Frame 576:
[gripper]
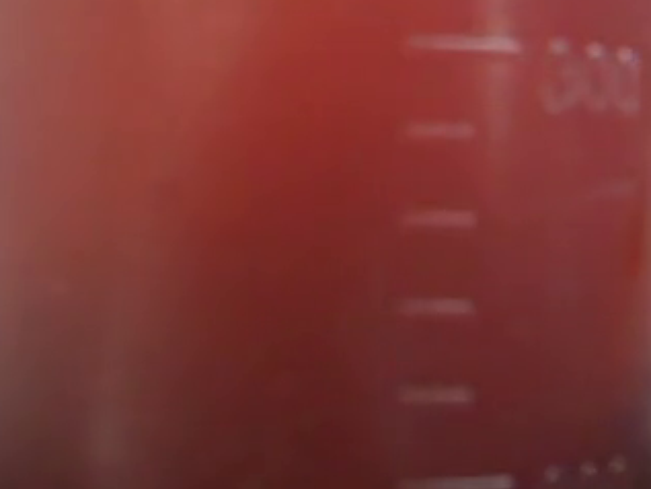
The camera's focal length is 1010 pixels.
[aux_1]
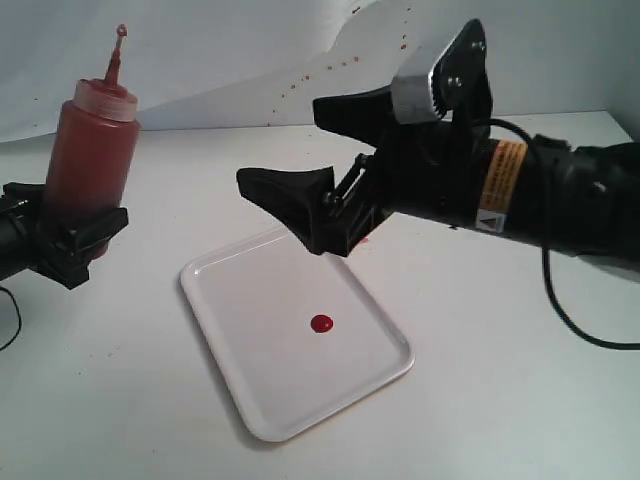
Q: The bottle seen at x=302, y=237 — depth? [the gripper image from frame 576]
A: About 6.9 cm.
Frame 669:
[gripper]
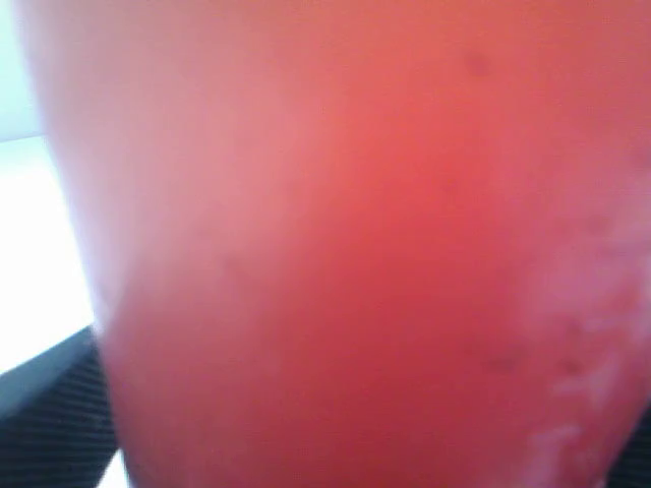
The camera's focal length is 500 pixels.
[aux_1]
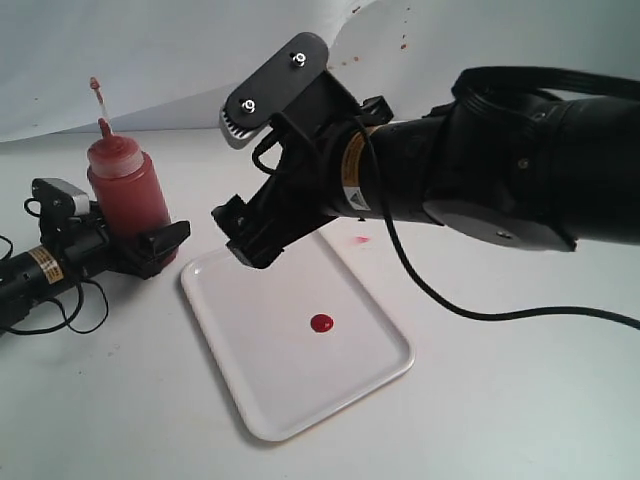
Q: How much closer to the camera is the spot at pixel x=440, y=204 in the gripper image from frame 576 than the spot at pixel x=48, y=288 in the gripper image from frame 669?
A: 11.5 cm.
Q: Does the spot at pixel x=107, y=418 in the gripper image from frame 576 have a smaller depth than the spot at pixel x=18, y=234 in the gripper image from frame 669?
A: Yes.
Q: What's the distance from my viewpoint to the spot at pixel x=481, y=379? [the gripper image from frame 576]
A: About 7.3 cm.
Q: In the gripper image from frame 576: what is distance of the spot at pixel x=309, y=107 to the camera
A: About 6.8 cm.
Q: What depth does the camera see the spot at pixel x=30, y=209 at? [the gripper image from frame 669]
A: About 23.0 cm.
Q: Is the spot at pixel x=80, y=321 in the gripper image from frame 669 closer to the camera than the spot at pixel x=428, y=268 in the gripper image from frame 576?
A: No.
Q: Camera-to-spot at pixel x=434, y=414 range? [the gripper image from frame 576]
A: About 7.2 cm.
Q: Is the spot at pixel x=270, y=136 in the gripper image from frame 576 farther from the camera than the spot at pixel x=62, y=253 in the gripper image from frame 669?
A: No.
